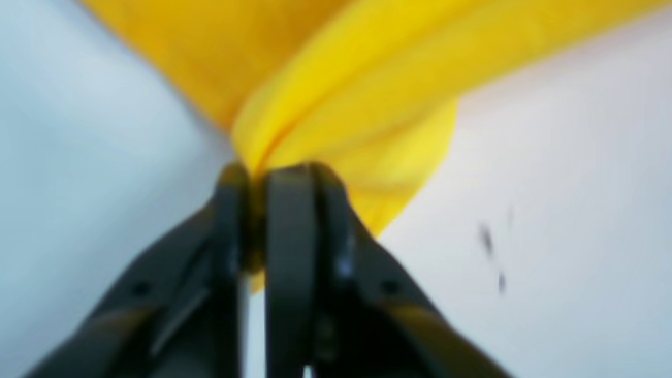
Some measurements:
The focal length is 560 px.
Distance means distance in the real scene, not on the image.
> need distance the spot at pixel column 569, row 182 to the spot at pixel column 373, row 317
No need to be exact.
15 centimeters
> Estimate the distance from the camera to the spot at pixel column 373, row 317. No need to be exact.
8 centimeters
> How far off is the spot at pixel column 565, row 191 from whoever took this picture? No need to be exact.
21 centimeters
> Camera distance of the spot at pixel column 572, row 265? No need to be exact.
21 centimeters
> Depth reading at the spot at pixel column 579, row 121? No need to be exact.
21 centimeters
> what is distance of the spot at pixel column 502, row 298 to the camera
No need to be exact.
21 centimeters
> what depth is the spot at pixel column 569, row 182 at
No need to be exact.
21 centimeters
